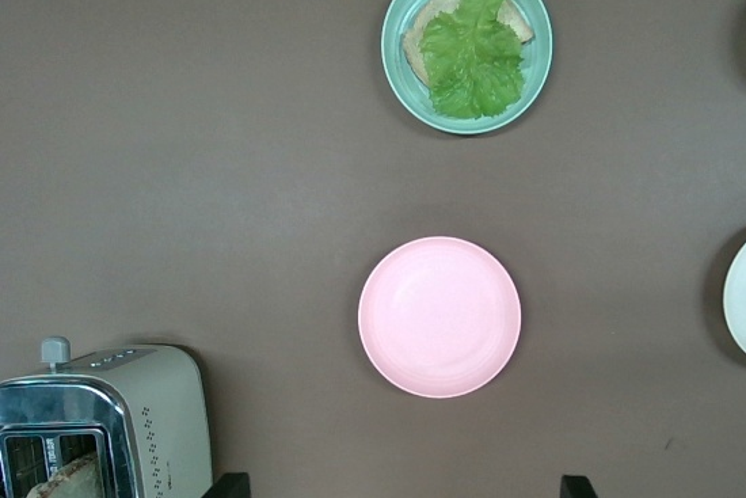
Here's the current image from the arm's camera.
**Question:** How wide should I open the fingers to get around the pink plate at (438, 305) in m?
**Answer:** 0.201 m

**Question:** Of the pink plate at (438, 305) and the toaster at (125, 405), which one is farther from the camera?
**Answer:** the pink plate

